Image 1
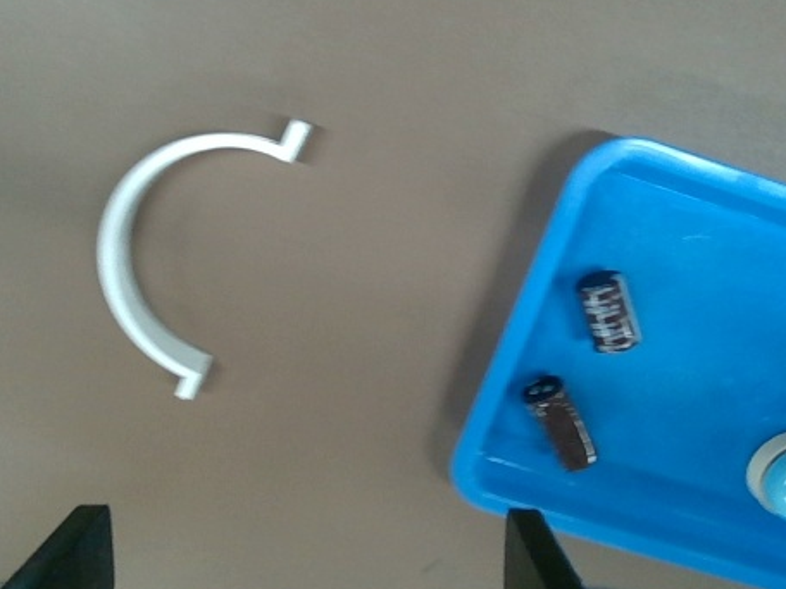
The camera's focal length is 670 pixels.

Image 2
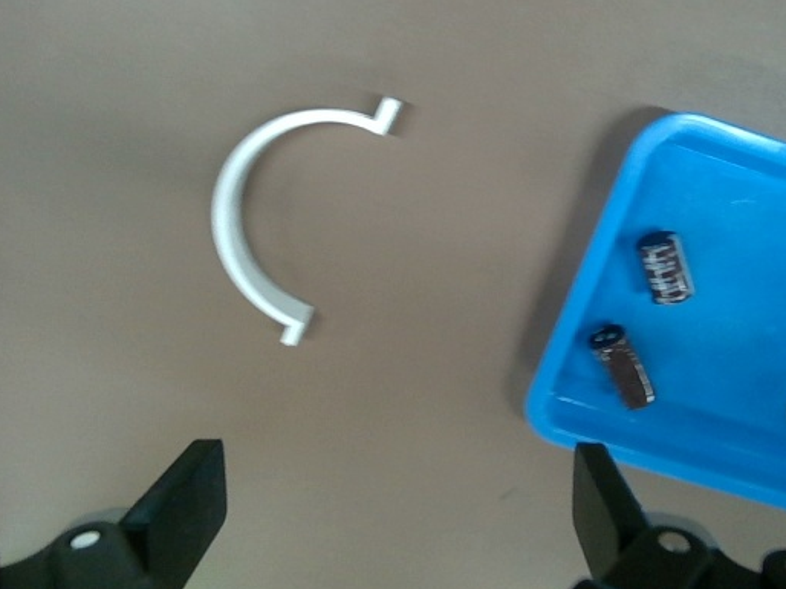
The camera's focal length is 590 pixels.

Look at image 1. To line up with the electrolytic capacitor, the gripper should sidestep right.
